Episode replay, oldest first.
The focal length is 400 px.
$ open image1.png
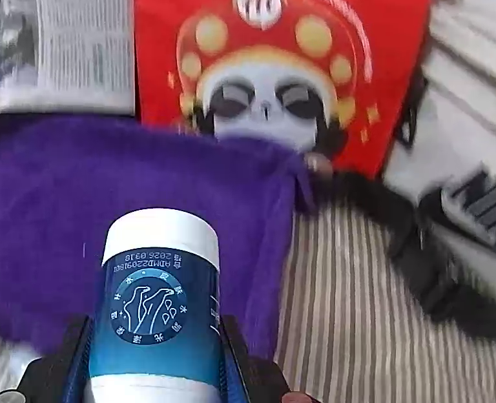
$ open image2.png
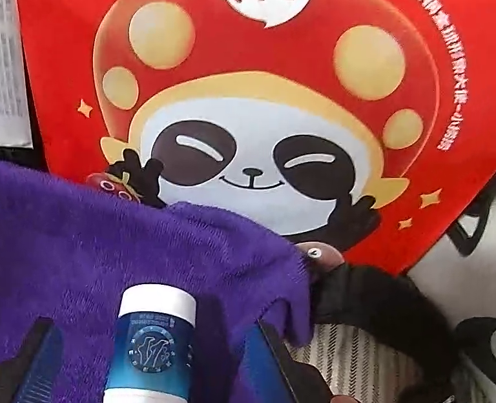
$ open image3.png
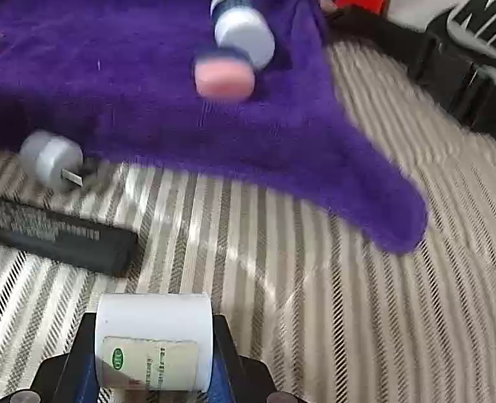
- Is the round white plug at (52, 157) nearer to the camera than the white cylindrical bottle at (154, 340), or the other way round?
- The white cylindrical bottle.
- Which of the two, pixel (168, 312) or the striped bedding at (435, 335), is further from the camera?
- The striped bedding at (435, 335).
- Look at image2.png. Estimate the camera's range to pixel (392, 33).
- ~129 mm.
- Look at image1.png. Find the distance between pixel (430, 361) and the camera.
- ~246 mm.
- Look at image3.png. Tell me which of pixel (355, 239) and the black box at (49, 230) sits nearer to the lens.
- The black box at (49, 230).
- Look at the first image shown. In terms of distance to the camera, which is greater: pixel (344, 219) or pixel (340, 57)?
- Pixel (344, 219).
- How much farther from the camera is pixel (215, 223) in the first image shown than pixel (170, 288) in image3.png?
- 168 mm.
